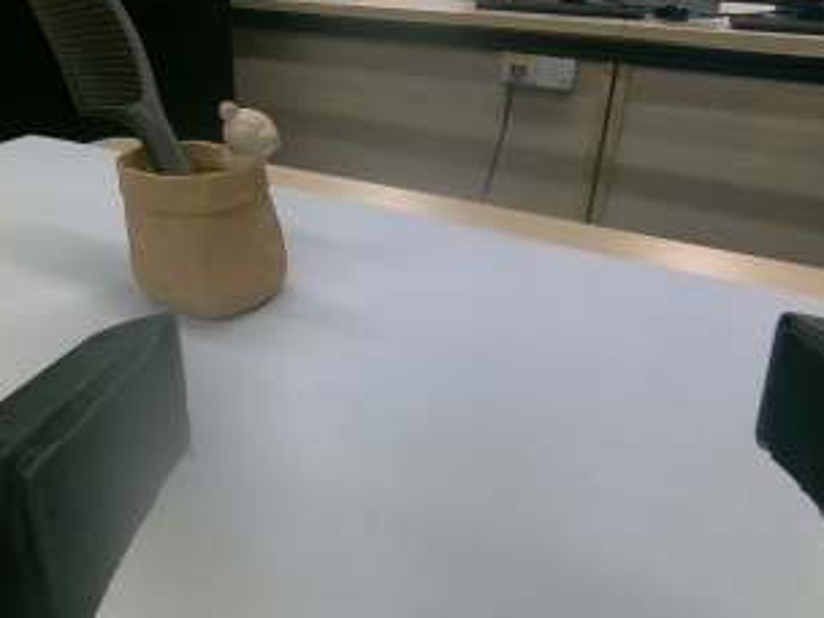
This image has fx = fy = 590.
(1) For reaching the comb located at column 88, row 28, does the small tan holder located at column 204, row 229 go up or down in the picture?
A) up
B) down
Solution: A
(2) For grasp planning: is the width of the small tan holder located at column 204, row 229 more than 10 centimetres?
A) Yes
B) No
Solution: B
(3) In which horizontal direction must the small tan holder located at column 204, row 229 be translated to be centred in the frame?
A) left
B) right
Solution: B
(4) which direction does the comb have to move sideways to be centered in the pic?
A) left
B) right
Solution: B
